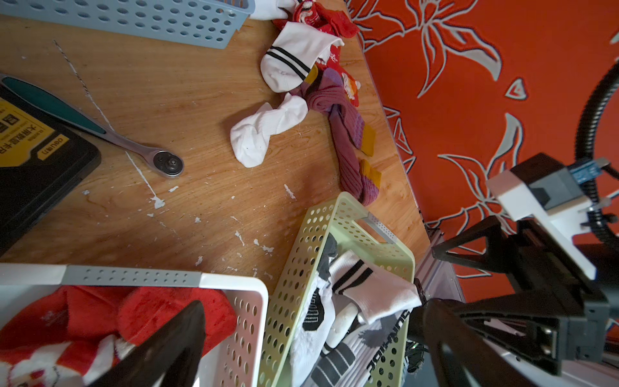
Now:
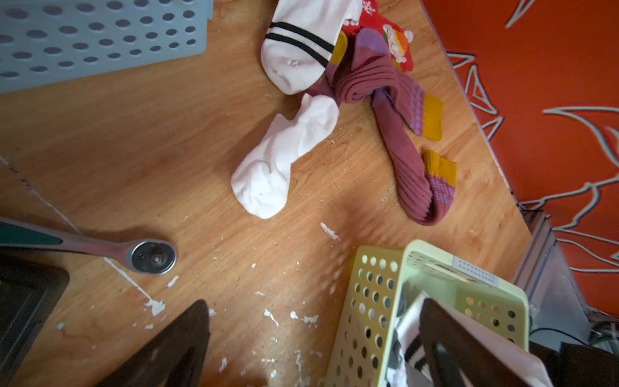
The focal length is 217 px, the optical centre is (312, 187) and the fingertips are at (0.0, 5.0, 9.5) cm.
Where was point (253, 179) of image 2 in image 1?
[245, 134]
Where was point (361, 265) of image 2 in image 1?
[309, 216]
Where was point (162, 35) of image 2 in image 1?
[205, 29]
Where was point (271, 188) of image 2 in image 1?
[255, 146]
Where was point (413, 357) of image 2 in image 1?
[338, 288]
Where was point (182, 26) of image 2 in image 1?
[220, 28]
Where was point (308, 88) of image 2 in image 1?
[289, 91]
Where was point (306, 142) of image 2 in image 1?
[283, 124]
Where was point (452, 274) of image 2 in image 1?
[370, 236]
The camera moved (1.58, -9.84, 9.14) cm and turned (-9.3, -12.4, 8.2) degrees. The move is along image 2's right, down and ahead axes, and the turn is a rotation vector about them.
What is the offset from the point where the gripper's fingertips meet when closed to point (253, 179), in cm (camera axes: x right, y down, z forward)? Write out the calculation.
In image 1: (245, 134)
Lens distortion: small, but non-square pixels can throw off triangulation
Depth by eye ≈ 20.0 cm
Right of the camera = (x − centre x) × depth / focal length = (253 − 312) × 20.0 / 217 = -5.4 cm
Down from the camera = (y − centre y) × depth / focal length = (179 − 187) × 20.0 / 217 = -0.7 cm
Offset = (right, down, depth) − fingertips = (-5.4, -0.7, 20.0) − (0.0, 5.0, 9.5) = (-5.4, -5.7, 10.5) cm
Would the fingertips close on that exact spot? no
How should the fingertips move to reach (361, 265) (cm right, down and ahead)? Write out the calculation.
In image 1: (309, 216)
Lens distortion: small
With the camera's turn undone = (309, 216) rotated by (9.3, 12.4, -8.2) degrees = (358, 178)
Parallax in y = 178 − 265 = -87 px
Pixels from centre = 178 − 187 = -9 px
Depth = (focal length × move down − pixels from centre × move ahead) / parallax = (217 × (-9.84) − (-9) × 9.14) / (-87) = (-2135.28 − (-82.26)) / (-87) = -2053.02 / (-87) = 23.6 cm
Right of the camera ≈ 5.3 cm
Down from the camera ≈ 8.0 cm
Offset = (right, down, depth) − fingertips = (5.3, 8.0, 23.6) − (0.0, 5.0, 9.5) = (5.3, 3.0, 14.1) cm
Would the fingertips close on that exact spot? no
